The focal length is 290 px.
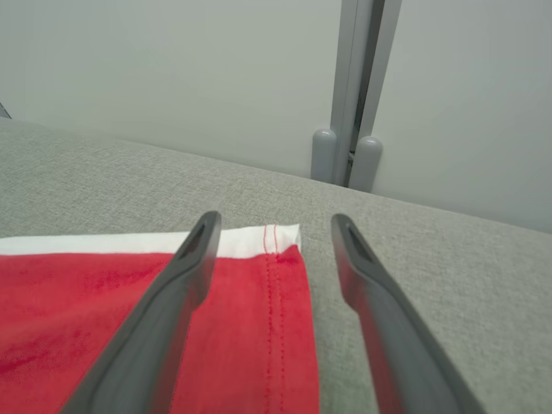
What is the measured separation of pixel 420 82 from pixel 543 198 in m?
0.240

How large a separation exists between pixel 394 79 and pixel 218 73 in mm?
255

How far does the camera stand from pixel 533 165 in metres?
0.361

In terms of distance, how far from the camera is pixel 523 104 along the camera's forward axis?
1.058 ft

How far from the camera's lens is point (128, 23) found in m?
0.438

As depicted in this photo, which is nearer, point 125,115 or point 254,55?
point 254,55

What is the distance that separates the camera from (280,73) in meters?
0.406

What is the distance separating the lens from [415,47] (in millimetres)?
330

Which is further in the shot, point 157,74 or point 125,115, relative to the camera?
point 125,115

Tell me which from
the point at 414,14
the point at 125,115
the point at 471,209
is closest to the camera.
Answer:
the point at 414,14

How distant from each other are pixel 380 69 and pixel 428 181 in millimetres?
186

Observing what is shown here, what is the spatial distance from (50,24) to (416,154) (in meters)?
0.656

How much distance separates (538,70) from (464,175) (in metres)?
0.153

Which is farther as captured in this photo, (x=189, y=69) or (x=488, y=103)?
(x=189, y=69)

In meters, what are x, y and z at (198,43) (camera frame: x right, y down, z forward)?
(-0.115, -0.242, 0.420)

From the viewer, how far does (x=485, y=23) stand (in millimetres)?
289

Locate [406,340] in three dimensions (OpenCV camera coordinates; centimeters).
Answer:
(3.0, 3.1, 6.5)

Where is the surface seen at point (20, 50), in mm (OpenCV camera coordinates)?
(-519, -319, 562)

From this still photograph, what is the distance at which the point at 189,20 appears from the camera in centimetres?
40.2

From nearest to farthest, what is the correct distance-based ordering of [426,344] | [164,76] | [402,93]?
[426,344], [402,93], [164,76]

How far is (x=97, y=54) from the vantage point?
0.500 m

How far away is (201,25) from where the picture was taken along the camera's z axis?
0.401 m

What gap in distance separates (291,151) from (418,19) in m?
0.249
